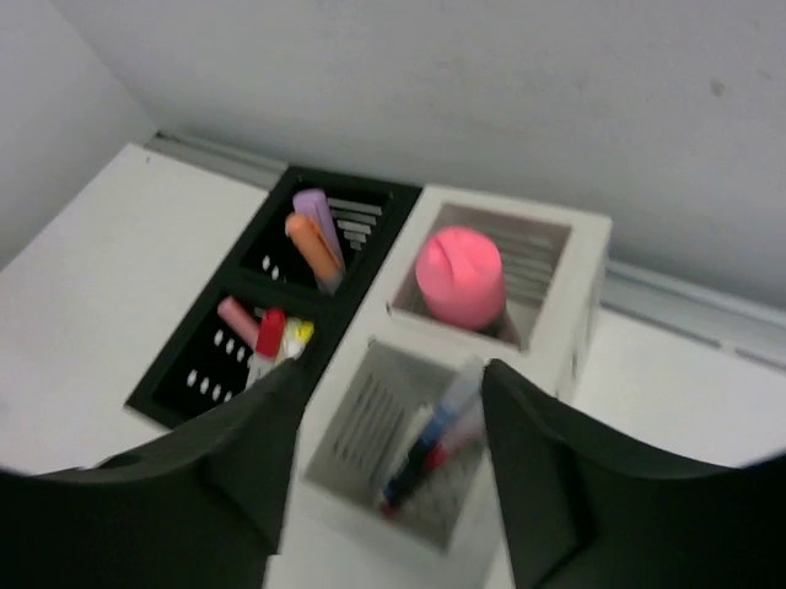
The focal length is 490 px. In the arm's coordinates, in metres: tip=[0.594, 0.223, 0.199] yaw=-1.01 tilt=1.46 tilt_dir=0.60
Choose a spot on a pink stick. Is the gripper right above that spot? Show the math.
Pink stick: pixel (240, 319)
Where the gripper would land: (484, 504)
Error right in the image ≈ -0.122 m
Error up in the image ≈ 0.090 m
Image right, in the arm's axes = (cos(yaw), sin(yaw)) = (cos(-1.01), sin(-1.01)) = (0.532, -0.847)
Image up, in the arm's axes = (-sin(yaw), cos(yaw)) = (0.847, 0.532)
Move = error right * image right + error up * image up = -0.122 * (0.532, -0.847) + 0.090 * (0.847, 0.532) = (0.011, 0.151) m
New position = tip + move = (0.594, 0.223) + (0.011, 0.151) = (0.605, 0.374) m
Distance to move = sqrt(0.011^2 + 0.151^2) = 0.151 m
Lined up (within 0.02 m)? 0.151 >= 0.02, so no
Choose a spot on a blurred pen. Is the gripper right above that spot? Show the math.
Blurred pen: pixel (431, 446)
Where the gripper would land: (484, 504)
Error right in the image ≈ -0.012 m
Error up in the image ≈ 0.010 m
Image right, in the arm's axes = (cos(yaw), sin(yaw)) = (cos(-1.01), sin(-1.01)) = (0.532, -0.847)
Image up, in the arm's axes = (-sin(yaw), cos(yaw)) = (0.847, 0.532)
Move = error right * image right + error up * image up = -0.012 * (0.532, -0.847) + 0.010 * (0.847, 0.532) = (0.002, 0.015) m
New position = tip + move = (0.594, 0.223) + (0.002, 0.015) = (0.596, 0.238) m
Distance to move = sqrt(0.002^2 + 0.015^2) = 0.015 m
Lined up (within 0.02 m)? 0.015 < 0.02, so yes
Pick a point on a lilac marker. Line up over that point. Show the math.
Lilac marker: pixel (312, 206)
Where the gripper would land: (484, 504)
Error right in the image ≈ -0.076 m
Error up in the image ≈ 0.161 m
Image right, in the arm's axes = (cos(yaw), sin(yaw)) = (cos(-1.01), sin(-1.01)) = (0.532, -0.847)
Image up, in the arm's axes = (-sin(yaw), cos(yaw)) = (0.847, 0.532)
Move = error right * image right + error up * image up = -0.076 * (0.532, -0.847) + 0.161 * (0.847, 0.532) = (0.096, 0.150) m
New position = tip + move = (0.594, 0.223) + (0.096, 0.150) = (0.690, 0.373) m
Distance to move = sqrt(0.096^2 + 0.150^2) = 0.178 m
Lined up to begin with (within 0.02 m)? 0.178 >= 0.02, so no
